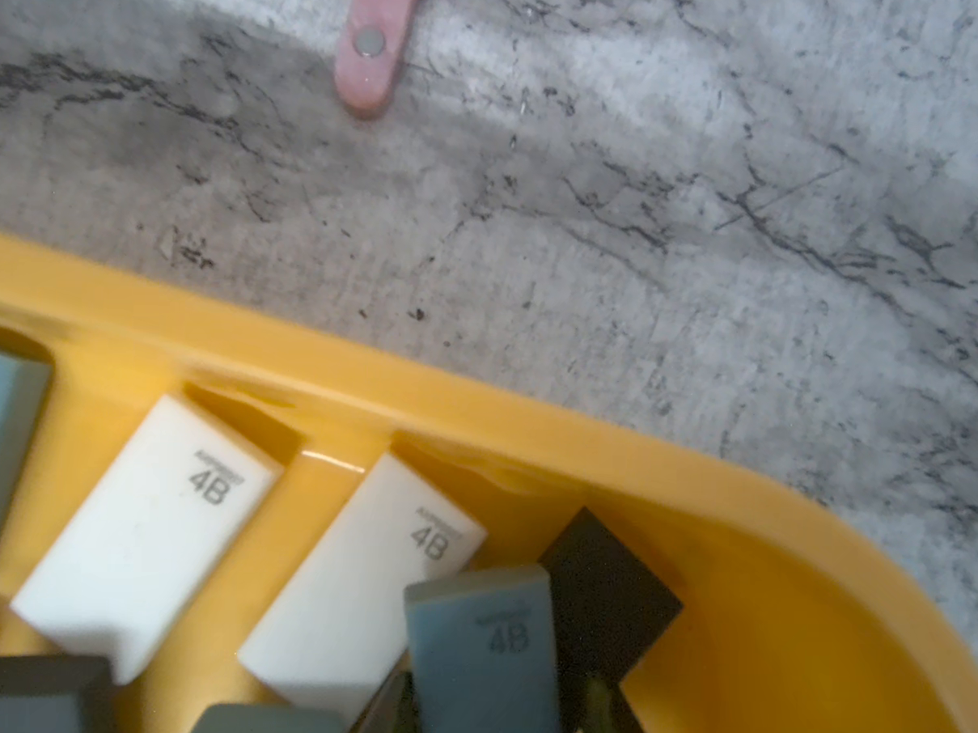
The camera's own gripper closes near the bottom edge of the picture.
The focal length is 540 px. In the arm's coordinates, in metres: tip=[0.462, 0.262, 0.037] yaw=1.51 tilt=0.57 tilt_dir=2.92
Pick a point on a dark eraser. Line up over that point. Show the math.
Dark eraser: at (23, 711)
Spot straight below the gripper: (506, 708)
Offset right in the image ≈ -0.079 m
Offset up in the image ≈ 0.002 m
Image right, in the arm's axes = (cos(yaw), sin(yaw)) = (cos(1.51), sin(1.51)) = (0.061, 0.998)
Image up, in the arm's axes = (-sin(yaw), cos(yaw)) = (-0.998, 0.061)
Move = offset right * image right + offset up * image up = -0.079 * (0.061, 0.998) + 0.002 * (-0.998, 0.061) = (-0.007, -0.079) m
Goal = tip + move = (0.462, 0.262) + (-0.007, -0.079) = (0.455, 0.183) m
Distance to move = sqrt((-0.007)^2 + (-0.079)^2) = 0.079 m
Already lined up (within 0.02 m)? 0.079 >= 0.02, so no
